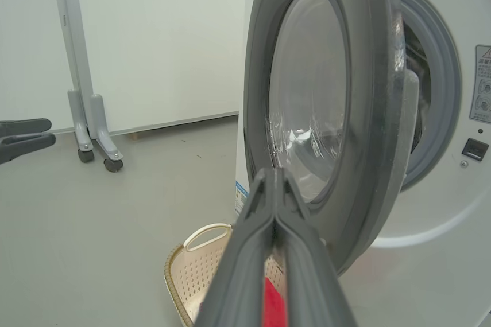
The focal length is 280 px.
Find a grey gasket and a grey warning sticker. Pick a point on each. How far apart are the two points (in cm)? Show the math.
Grey gasket: at (439, 88), depth ≈ 27.9 cm
Grey warning sticker: at (488, 84), depth ≈ 24.3 cm
Gap in the image plane ≈ 2.4 cm
Depth gap = 27.9 - 24.3 = 3.6 cm
Distance = sqrt(gap in the image plane^2 + depth gap^2) = sqrt(2.4^2 + 3.6^2) = 4.3 cm
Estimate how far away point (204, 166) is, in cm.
108.1
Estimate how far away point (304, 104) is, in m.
0.437
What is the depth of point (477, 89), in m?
0.252
